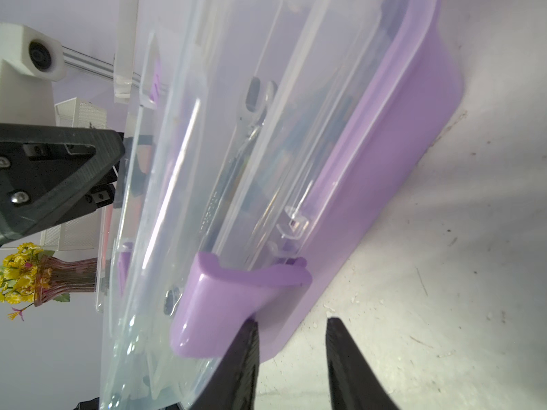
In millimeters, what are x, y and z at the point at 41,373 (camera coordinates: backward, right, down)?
(-611, -565, 386)

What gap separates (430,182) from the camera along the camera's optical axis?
12.2 centimetres

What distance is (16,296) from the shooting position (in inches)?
19.27

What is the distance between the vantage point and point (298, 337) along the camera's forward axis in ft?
0.643

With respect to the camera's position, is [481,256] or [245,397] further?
[481,256]

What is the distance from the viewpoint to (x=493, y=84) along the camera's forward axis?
0.335 ft

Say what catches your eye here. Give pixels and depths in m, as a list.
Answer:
- purple latch (242, 294): 0.087 m

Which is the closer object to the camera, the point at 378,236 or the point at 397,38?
the point at 397,38

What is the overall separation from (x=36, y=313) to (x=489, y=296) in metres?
0.866

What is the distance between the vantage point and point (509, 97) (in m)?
0.097

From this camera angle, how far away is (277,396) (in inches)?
8.38

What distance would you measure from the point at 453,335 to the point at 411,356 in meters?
0.027

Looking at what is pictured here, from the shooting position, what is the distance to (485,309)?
0.101 metres

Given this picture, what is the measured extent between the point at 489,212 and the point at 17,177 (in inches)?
10.89

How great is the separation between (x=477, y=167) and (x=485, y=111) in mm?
25

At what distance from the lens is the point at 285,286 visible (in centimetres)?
9.3

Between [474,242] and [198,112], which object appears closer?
[198,112]

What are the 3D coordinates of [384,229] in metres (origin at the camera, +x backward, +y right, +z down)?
(-0.143, 0.072, 0.015)
